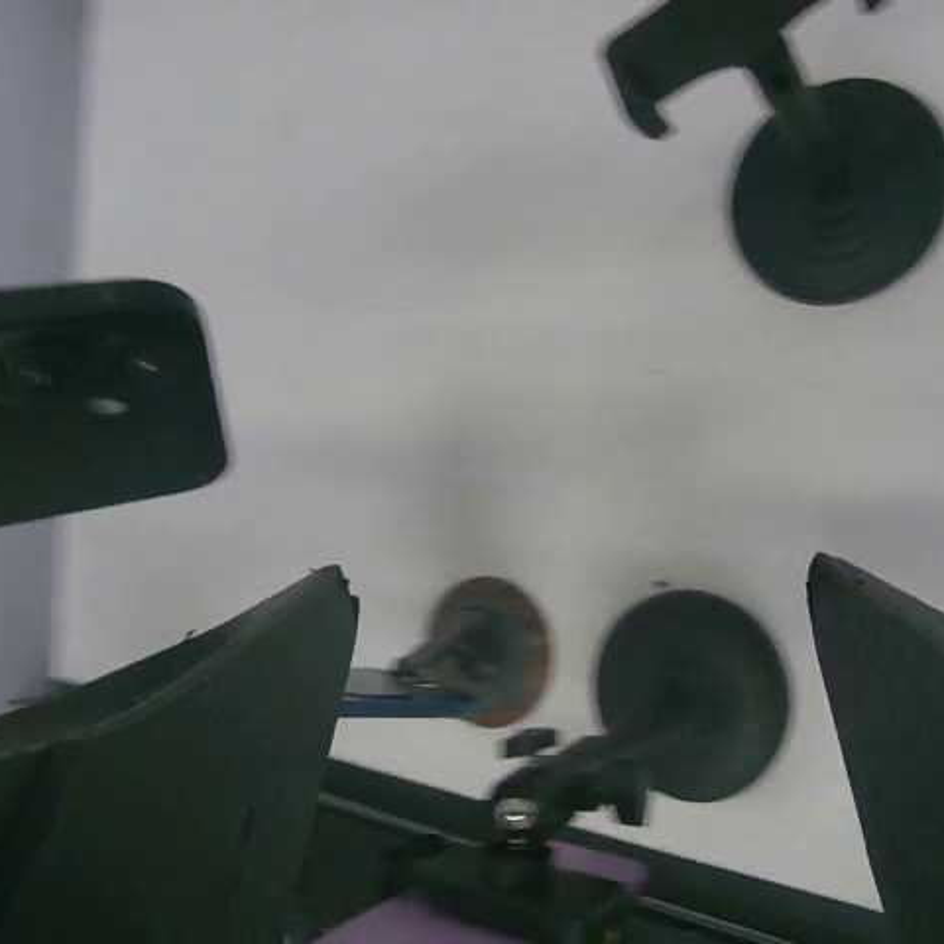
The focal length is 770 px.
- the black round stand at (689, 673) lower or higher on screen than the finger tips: lower
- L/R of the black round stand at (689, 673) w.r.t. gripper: right
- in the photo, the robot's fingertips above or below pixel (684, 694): above
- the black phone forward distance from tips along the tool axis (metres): 0.032
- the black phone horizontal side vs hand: left
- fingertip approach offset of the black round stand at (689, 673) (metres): 0.096
